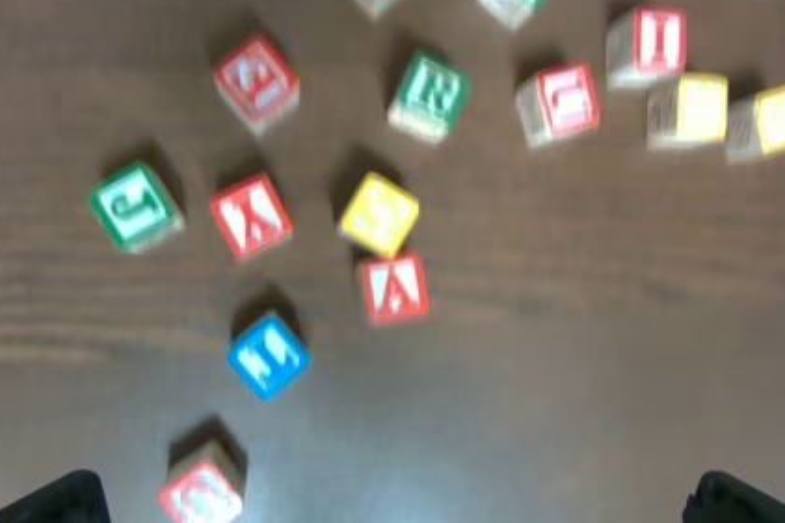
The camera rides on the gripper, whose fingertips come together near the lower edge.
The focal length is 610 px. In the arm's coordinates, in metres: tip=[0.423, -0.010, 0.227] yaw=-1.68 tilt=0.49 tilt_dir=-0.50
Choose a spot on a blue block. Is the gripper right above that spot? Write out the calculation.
Blue block: at (266, 356)
Going straight down, the gripper lands at: (306, 357)
Offset right in the picture ≈ -0.019 m
Offset up in the picture ≈ 0.001 m
Picture right, in the arm's axes = (cos(yaw), sin(yaw)) = (cos(-1.68), sin(-1.68)) = (-0.109, -0.994)
Picture up, in the arm's axes = (-sin(yaw), cos(yaw)) = (0.994, -0.109)
Move = offset right × picture right + offset up × picture up = -0.019 × (-0.109, -0.994) + 0.001 × (0.994, -0.109) = (0.003, 0.019) m
Target = tip + move = (0.423, -0.010) + (0.003, 0.019) = (0.426, 0.009) m
Distance to move = √(0.003² + 0.019²) = 0.019 m
Lined up (within 0.02 m)? 0.019 < 0.02, so yes
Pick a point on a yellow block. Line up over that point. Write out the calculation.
Yellow block: at (780, 103)
Going straight down, the gripper lands at: (306, 357)
Offset right in the picture ≈ 0.260 m
Offset up in the picture ≈ 0.140 m
Picture right, in the arm's axes = (cos(yaw), sin(yaw)) = (cos(-1.68), sin(-1.68)) = (-0.109, -0.994)
Picture up, in the arm's axes = (-sin(yaw), cos(yaw)) = (0.994, -0.109)
Move = offset right × picture right + offset up × picture up = 0.260 × (-0.109, -0.994) + 0.140 × (0.994, -0.109) = (0.111, -0.274) m
Target = tip + move = (0.423, -0.010) + (0.111, -0.274) = (0.534, -0.284) m
Distance to move = √(0.111² + (-0.274)²) = 0.296 m
Lined up to begin with (within 0.02 m)? 0.296 ≥ 0.02, so no
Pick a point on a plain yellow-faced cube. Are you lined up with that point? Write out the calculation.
Plain yellow-faced cube: at (378, 218)
Going straight down, the gripper lands at: (306, 357)
Offset right in the picture ≈ 0.034 m
Offset up in the picture ≈ 0.068 m
Picture right, in the arm's axes = (cos(yaw), sin(yaw)) = (cos(-1.68), sin(-1.68)) = (-0.109, -0.994)
Picture up, in the arm's axes = (-sin(yaw), cos(yaw)) = (0.994, -0.109)
Move = offset right × picture right + offset up × picture up = 0.034 × (-0.109, -0.994) + 0.068 × (0.994, -0.109) = (0.064, -0.041) m
Target = tip + move = (0.423, -0.010) + (0.064, -0.041) = (0.487, -0.051) m
Distance to move = √(0.064² + (-0.041)²) = 0.076 m
Lined up (within 0.02 m)? 0.076 ≥ 0.02, so no
